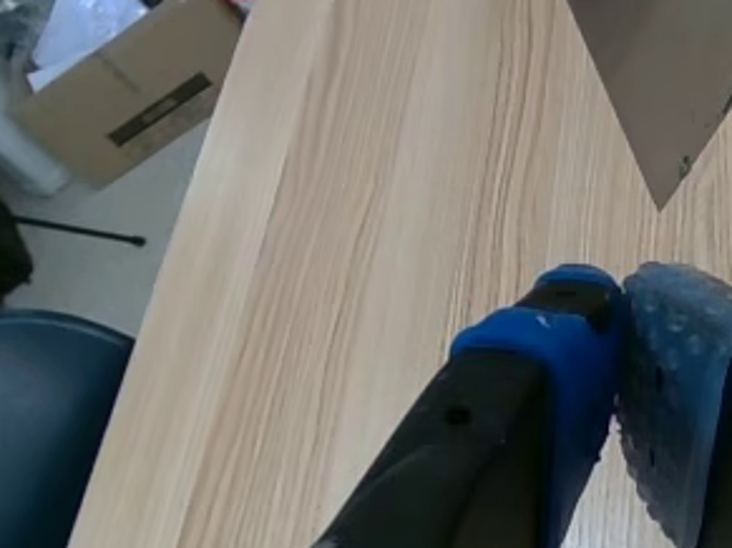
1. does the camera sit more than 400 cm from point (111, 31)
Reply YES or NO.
NO
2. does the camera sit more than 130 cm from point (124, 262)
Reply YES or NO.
YES
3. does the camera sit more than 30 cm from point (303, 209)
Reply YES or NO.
YES
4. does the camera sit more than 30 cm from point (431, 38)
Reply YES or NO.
YES
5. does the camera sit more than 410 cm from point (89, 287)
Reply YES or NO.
NO
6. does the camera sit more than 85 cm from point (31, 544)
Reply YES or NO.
NO
